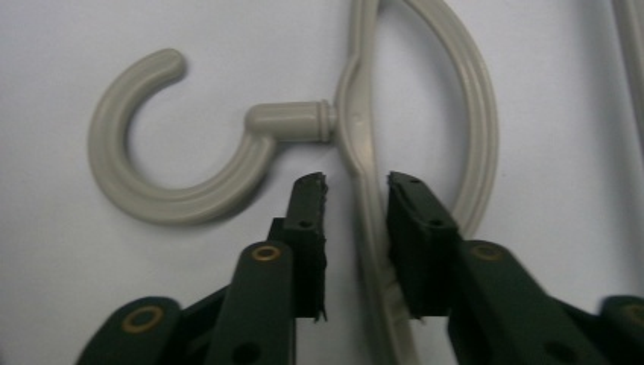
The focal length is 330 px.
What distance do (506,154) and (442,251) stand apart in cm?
6.6

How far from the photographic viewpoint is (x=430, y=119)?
0.116m

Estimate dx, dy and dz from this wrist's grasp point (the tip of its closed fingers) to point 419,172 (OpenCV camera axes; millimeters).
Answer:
(23, -10, 1)

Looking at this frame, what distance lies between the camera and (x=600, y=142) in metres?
0.116

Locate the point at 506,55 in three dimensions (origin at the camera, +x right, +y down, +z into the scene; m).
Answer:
(0.069, -0.047, 0.122)

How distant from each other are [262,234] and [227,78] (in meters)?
0.057

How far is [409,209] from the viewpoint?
3.02 inches

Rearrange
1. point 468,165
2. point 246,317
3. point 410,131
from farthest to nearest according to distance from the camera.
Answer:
point 410,131 → point 468,165 → point 246,317

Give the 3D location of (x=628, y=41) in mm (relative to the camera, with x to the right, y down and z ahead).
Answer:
(111, -50, 118)

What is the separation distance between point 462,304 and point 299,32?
0.105 meters

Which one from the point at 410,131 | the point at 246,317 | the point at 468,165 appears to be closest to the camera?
the point at 246,317

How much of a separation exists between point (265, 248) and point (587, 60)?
5.37 inches

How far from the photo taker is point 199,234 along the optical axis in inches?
4.25

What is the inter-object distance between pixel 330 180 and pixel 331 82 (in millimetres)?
36

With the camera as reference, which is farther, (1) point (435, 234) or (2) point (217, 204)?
(2) point (217, 204)

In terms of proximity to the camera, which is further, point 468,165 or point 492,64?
point 492,64

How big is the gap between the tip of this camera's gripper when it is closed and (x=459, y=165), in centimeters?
3.9

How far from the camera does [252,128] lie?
0.355 ft

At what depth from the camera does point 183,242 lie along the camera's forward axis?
0.108 m

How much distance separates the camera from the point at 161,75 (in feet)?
0.384

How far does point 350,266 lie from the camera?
10.7cm

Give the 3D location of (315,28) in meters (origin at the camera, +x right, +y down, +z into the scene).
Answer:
(-0.002, -0.057, 0.122)

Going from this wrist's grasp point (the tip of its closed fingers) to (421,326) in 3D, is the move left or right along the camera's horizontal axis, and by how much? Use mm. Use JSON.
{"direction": "right", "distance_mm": 17}

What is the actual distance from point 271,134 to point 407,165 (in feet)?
0.156

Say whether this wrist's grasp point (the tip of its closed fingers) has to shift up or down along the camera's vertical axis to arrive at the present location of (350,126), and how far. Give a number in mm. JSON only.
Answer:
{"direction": "up", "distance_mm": 22}

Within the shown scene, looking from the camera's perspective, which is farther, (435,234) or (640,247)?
(640,247)

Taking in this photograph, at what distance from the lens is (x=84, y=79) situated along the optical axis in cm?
11.7
